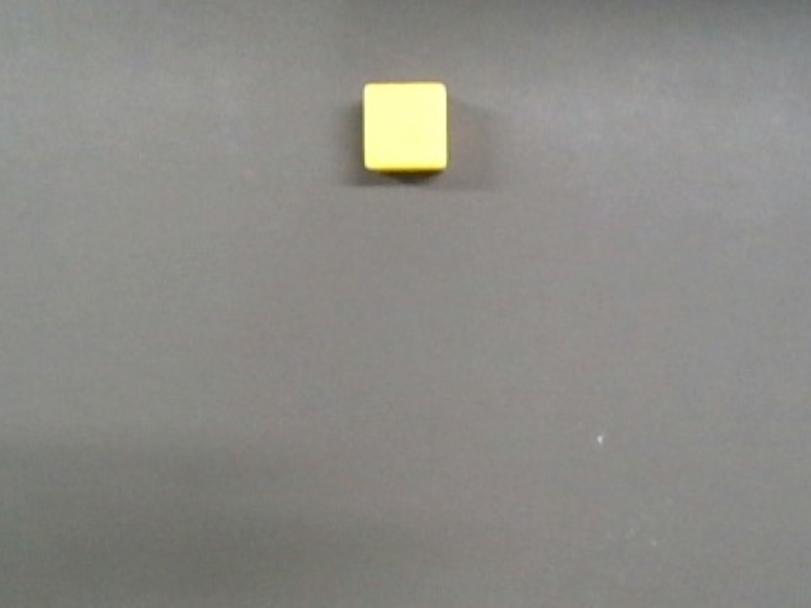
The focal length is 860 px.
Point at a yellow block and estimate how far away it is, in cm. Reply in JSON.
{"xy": [403, 113], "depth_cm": 51.7}
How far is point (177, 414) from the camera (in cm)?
60.1
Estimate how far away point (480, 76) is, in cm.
56.0
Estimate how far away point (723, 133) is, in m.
0.561
